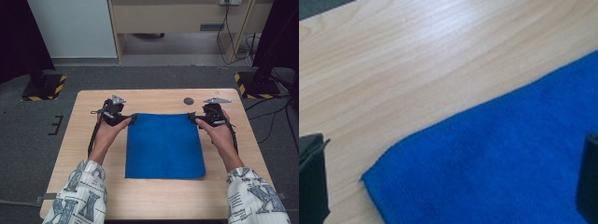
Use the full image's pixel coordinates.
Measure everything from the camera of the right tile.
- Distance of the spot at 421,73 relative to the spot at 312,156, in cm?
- 19.9 cm
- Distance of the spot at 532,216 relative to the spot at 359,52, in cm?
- 18.4 cm
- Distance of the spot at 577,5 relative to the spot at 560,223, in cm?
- 21.6 cm
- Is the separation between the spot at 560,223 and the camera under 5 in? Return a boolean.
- false
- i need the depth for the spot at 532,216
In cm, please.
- 20.9 cm
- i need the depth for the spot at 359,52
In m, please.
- 0.289 m
